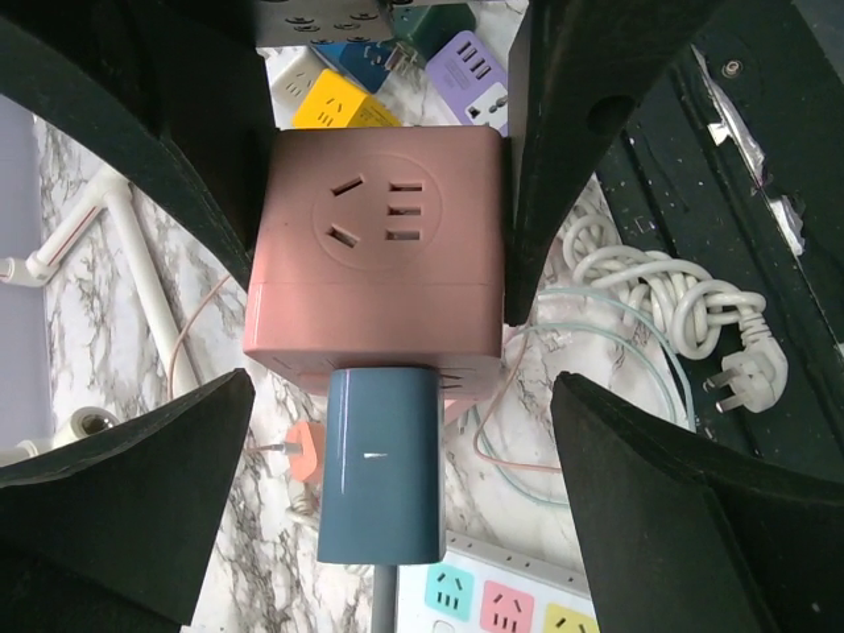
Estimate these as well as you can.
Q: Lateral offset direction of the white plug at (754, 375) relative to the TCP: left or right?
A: Looks like right.
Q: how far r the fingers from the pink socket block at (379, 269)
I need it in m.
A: It measures 0.045 m.
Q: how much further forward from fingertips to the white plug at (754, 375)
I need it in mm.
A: Something like 76 mm.
